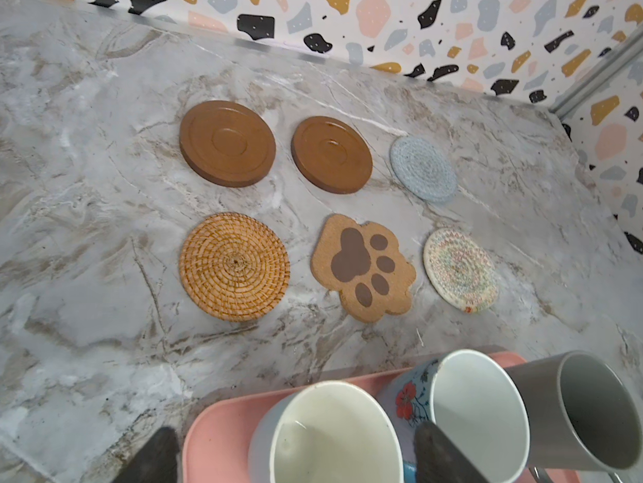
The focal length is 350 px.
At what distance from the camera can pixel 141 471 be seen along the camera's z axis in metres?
0.073

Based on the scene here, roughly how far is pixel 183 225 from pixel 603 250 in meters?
0.644

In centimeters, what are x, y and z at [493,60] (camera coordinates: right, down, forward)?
(30.7, -30.6, 65.8)

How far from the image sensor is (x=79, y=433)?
0.233 metres

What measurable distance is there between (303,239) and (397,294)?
117 millimetres

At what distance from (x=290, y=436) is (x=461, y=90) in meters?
0.667

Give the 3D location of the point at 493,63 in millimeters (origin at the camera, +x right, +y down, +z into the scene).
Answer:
(312, -304, 668)

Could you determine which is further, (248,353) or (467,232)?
(467,232)

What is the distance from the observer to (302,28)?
0.527 m

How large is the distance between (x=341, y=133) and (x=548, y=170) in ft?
1.354

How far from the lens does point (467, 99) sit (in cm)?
64.9

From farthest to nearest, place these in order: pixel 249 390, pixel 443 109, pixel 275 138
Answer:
1. pixel 443 109
2. pixel 275 138
3. pixel 249 390

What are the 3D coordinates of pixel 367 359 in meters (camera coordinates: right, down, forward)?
(0.044, 0.110, 0.347)

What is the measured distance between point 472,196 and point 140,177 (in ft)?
1.456

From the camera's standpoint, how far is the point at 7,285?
25.2 centimetres

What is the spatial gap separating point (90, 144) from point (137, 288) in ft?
0.496

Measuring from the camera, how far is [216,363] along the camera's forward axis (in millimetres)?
290

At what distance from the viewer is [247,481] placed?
0.853 feet

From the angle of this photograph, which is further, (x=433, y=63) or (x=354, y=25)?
(x=433, y=63)

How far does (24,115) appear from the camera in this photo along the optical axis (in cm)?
31.5

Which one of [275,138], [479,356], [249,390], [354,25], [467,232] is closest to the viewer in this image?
[479,356]

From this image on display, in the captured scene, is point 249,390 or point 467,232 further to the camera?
point 467,232

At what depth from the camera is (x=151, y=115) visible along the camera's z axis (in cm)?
37.0
